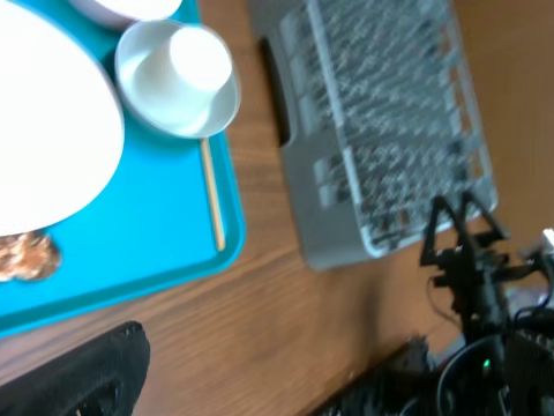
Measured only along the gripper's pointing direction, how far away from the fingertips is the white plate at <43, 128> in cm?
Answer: The white plate at <43, 128> is 22.9 centimeters ahead.
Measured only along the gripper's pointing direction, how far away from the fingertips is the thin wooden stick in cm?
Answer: The thin wooden stick is 28.4 centimeters ahead.
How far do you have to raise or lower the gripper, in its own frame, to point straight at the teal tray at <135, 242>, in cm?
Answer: Move the gripper 10.7 centimeters down.
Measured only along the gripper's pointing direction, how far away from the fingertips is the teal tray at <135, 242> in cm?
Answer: The teal tray is 22.5 centimeters ahead.
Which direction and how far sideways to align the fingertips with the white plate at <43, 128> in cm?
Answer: 23.2 centimeters to the left, more or less.
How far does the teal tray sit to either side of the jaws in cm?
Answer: About 17.8 centimeters to the left.
